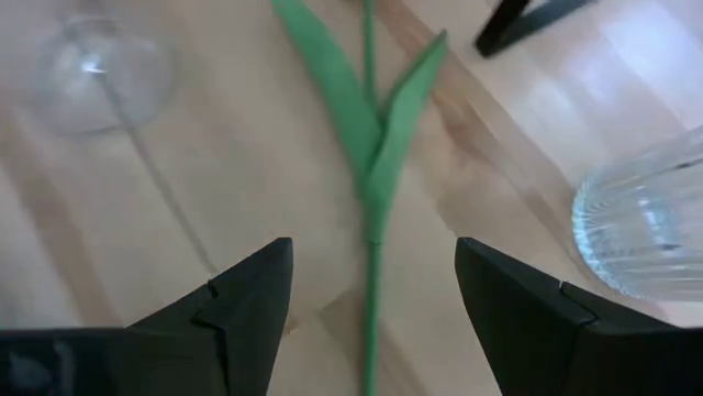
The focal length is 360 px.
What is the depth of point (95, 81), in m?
0.147
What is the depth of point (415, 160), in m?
0.152
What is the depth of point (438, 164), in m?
0.153
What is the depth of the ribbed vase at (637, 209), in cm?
15.4
